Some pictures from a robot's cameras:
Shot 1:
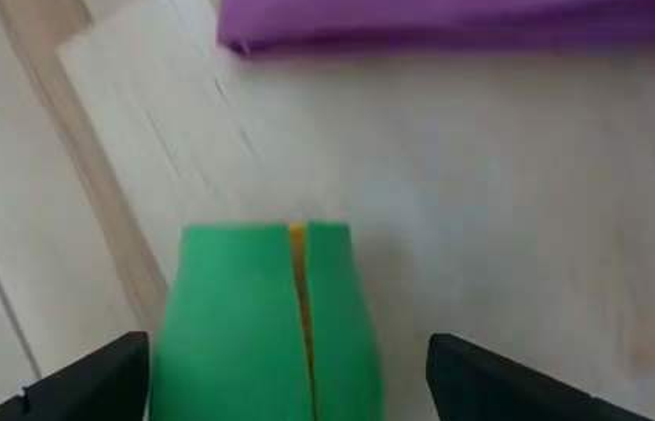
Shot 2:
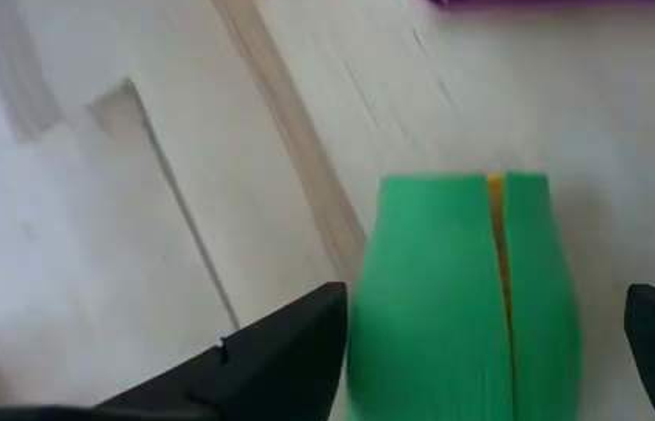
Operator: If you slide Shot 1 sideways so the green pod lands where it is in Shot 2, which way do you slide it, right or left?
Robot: right
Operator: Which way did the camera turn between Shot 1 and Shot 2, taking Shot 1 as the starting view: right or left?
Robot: left
